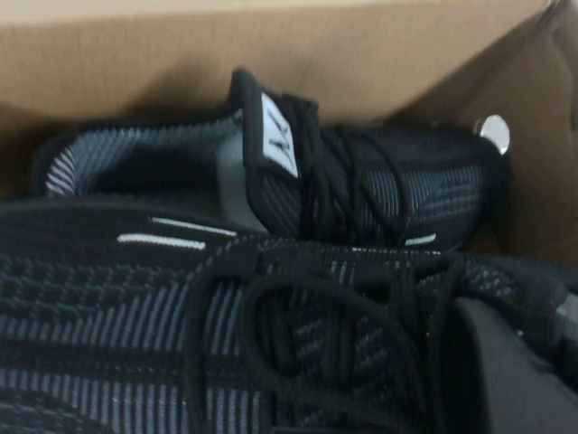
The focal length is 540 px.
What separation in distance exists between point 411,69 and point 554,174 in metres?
0.10

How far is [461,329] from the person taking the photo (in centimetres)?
9.6

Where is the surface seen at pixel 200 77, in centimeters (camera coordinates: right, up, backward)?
(-4.1, 7.1, -26.5)

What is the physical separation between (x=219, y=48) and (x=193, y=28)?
18mm

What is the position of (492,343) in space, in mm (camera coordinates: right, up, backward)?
(33, -19, -89)

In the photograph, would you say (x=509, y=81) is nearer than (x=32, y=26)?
No

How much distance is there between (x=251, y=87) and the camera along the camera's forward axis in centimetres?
23.7

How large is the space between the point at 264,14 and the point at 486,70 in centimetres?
15.1

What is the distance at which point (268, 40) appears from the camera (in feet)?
0.83

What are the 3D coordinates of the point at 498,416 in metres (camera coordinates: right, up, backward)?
(0.026, -0.023, -0.067)

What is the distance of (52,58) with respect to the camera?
0.23 metres

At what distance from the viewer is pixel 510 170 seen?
1.080 feet

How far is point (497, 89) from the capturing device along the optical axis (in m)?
0.33

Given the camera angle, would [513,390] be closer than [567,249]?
Yes

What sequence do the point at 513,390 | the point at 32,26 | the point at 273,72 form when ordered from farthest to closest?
the point at 273,72 → the point at 32,26 → the point at 513,390

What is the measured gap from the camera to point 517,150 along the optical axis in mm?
324

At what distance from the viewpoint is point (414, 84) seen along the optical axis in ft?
1.05

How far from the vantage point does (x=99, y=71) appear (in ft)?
0.80

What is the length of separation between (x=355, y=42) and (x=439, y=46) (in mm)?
51

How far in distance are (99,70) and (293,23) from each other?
89 mm

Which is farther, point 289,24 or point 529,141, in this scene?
point 529,141

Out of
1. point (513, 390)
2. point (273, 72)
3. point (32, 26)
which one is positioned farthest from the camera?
point (273, 72)

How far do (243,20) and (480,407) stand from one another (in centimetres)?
20.8
